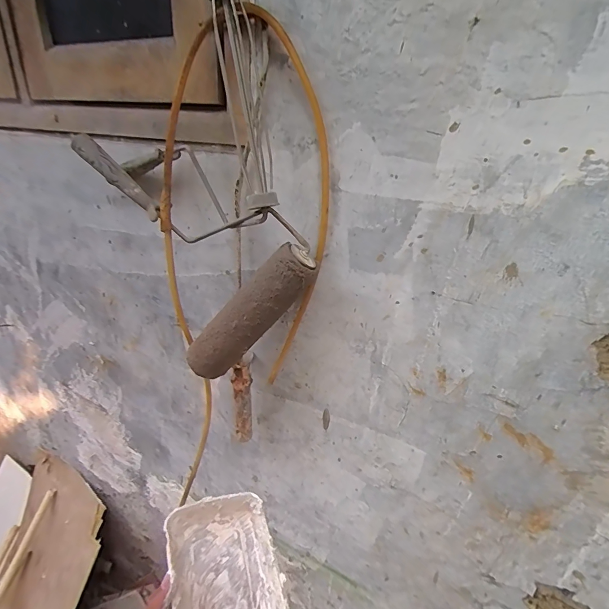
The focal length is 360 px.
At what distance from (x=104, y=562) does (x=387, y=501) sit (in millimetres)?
1166

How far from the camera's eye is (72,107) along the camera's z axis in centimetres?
58.8

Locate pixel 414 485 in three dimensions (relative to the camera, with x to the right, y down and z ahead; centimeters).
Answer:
(16.5, 27.2, 54.0)

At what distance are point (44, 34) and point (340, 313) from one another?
65.2 centimetres

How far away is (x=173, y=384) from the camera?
728 mm

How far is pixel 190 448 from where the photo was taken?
81.0 centimetres

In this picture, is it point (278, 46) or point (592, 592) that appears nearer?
point (278, 46)

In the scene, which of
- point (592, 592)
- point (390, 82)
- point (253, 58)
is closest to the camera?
point (390, 82)

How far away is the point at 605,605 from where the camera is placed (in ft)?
1.534

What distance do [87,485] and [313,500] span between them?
2.797 feet

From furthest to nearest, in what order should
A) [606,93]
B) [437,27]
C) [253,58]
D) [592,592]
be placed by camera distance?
[592,592]
[253,58]
[437,27]
[606,93]

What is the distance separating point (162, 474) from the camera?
917mm

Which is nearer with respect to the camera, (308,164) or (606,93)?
(606,93)

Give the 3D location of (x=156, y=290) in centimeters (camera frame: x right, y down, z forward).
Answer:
(-26.9, -2.6, 65.1)

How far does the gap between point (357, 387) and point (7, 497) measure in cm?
159.9

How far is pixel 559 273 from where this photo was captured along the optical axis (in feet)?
1.165

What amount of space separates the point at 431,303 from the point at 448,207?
110mm

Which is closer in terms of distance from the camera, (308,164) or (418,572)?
(308,164)

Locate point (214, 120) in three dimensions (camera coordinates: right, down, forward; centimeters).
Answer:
(-11.7, -24.0, 46.8)

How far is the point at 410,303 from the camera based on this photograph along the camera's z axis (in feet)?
1.425

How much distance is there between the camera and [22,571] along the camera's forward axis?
112.5 centimetres

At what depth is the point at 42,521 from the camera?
116.2 centimetres

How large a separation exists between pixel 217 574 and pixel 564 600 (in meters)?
0.475
